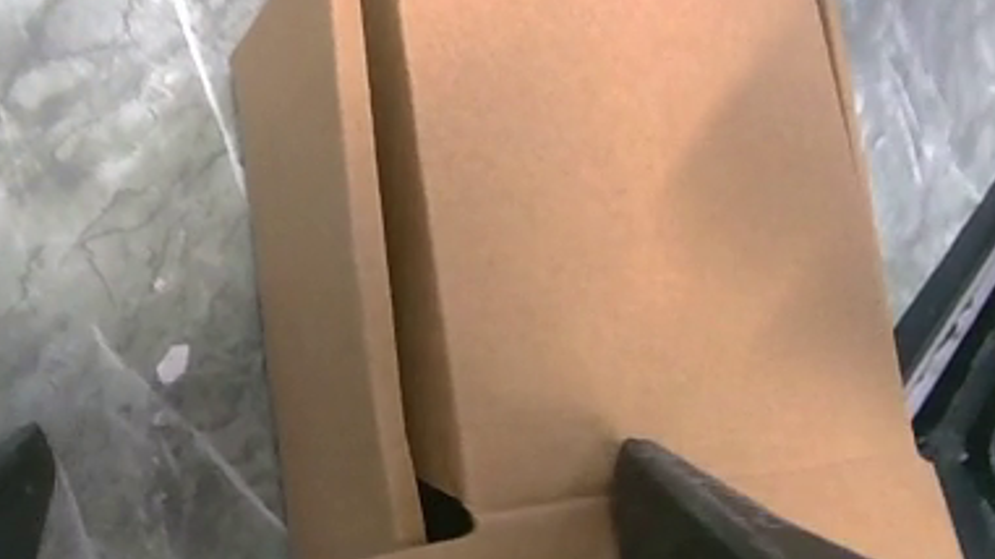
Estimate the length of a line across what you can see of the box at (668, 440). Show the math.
Physical size ≈ 12.0 cm
Opposite edges: (274, 403), (927, 465)
Apparent size = sqrt((927 - 274)^2 + (465 - 403)^2) = 656 px
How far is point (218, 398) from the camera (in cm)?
19.9
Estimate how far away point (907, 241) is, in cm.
31.4
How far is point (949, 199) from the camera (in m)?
0.327
